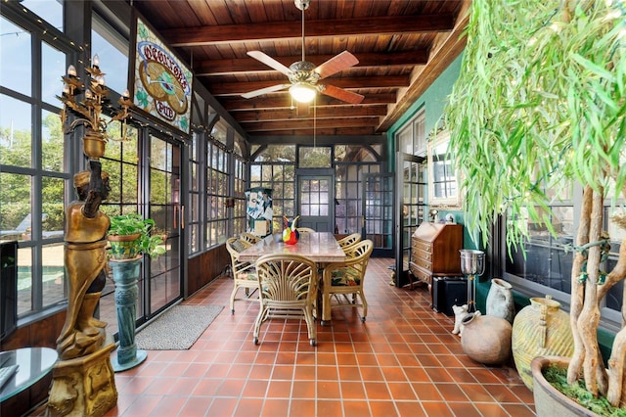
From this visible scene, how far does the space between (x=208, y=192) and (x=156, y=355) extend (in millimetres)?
2693

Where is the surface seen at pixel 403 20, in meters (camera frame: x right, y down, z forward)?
(1.00, -2.08, 2.91)

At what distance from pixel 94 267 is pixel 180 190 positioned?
210 cm

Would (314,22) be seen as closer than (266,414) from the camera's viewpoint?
No

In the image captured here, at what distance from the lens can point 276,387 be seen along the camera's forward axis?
6.15ft

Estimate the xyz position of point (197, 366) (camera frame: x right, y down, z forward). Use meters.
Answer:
(-0.93, 1.27, 2.12)

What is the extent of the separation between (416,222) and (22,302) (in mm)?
4650

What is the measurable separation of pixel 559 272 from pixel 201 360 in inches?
123

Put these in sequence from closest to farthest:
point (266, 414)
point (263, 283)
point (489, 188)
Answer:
point (489, 188) < point (266, 414) < point (263, 283)

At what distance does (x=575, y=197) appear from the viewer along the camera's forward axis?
6.68 feet

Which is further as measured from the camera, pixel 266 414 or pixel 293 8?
pixel 293 8

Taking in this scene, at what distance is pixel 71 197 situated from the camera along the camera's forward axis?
6.32 feet

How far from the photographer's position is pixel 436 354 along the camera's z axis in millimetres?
2303

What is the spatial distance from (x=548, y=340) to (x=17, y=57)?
381 cm

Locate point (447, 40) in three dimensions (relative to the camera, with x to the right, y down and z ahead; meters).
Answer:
(1.55, -1.93, 3.03)

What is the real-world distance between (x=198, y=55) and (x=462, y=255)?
4233 mm

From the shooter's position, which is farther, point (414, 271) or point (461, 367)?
point (414, 271)

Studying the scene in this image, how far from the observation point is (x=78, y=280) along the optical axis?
5.00 feet

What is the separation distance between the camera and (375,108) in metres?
5.78

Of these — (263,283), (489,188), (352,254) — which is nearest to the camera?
(489,188)

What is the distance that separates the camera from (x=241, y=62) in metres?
3.73

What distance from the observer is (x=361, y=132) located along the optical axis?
7082 millimetres

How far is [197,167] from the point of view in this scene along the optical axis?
4098 millimetres
